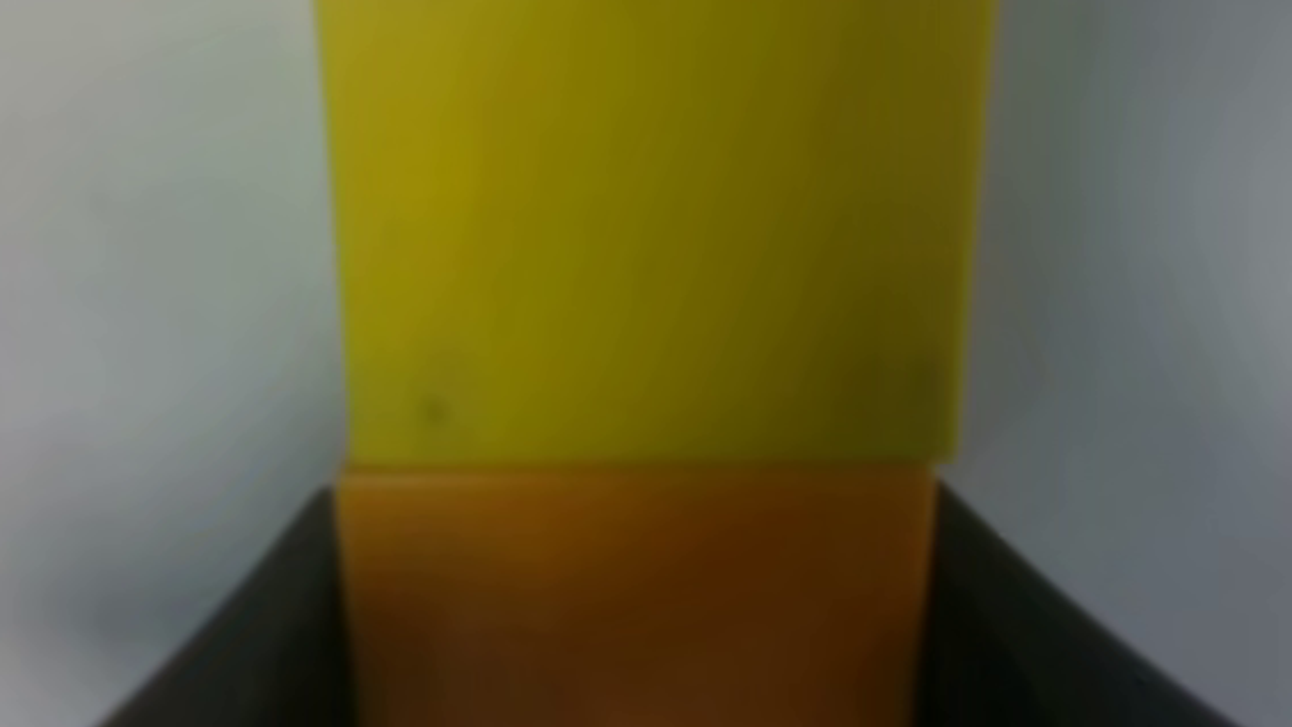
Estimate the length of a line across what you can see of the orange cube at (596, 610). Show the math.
Real span ≈ 4.4 cm
Opposite edges: (346, 610), (922, 610)
Span in the image = 922 − 346 = 576 px
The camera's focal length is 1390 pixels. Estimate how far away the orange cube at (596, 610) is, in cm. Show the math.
Depth = focal length × real span / span in the image = 1390 × 4.4 / 576 = 10.6 cm
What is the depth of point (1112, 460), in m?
0.14
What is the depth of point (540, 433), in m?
0.10
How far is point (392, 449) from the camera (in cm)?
10.3
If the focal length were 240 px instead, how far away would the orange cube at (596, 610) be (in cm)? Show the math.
Depth = focal length × real span / span in the image = 240 × 4.4 / 576 = 1.8 cm
